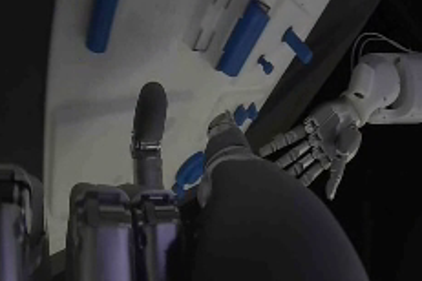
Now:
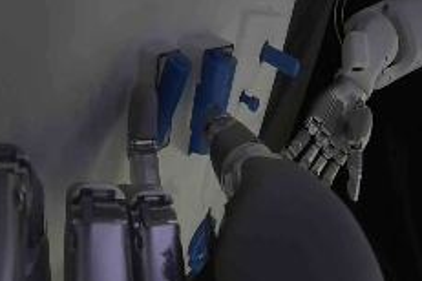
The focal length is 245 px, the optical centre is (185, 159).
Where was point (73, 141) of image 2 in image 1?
[147, 5]
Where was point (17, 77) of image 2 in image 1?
out of view
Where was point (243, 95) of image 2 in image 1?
[262, 58]
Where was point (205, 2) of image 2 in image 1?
out of view
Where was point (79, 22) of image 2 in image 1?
out of view
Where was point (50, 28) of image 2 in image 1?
out of view
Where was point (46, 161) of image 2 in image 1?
[125, 6]
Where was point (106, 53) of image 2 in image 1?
out of view
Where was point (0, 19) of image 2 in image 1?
out of view
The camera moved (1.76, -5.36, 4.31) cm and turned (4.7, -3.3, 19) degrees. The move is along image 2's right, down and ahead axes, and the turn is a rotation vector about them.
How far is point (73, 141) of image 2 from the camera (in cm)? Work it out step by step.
In image 1: (147, 5)
Lens distortion: too large to triangulate
Depth ≈ 12.2 cm
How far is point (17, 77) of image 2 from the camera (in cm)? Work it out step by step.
In image 1: out of view, so can't triangulate
Depth ≈ 8.6 cm
